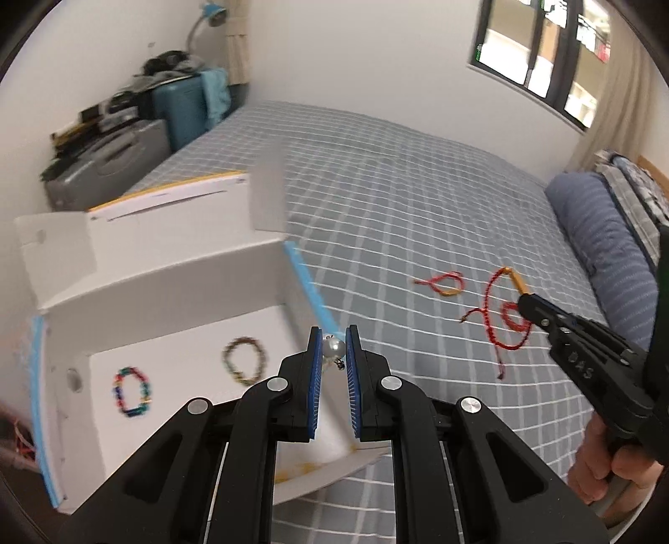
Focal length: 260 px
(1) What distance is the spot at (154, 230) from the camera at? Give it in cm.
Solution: About 38.4 centimeters from the camera.
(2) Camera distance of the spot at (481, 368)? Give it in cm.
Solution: About 32.1 centimeters from the camera.
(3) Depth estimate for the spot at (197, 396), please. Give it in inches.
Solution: Maybe 9.9 inches.
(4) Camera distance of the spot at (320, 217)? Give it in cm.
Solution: Its depth is about 52.5 centimeters.
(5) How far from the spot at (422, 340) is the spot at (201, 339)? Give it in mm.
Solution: The distance is about 308 millimeters.
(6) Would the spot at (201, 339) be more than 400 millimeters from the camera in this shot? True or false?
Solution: False
